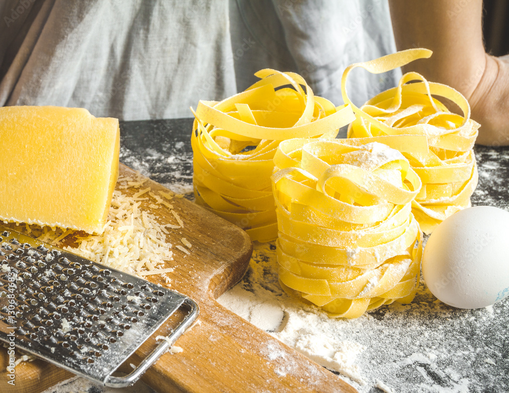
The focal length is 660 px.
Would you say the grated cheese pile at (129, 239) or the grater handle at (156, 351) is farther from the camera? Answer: the grated cheese pile
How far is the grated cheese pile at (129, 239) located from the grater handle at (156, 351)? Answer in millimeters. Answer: 83 mm
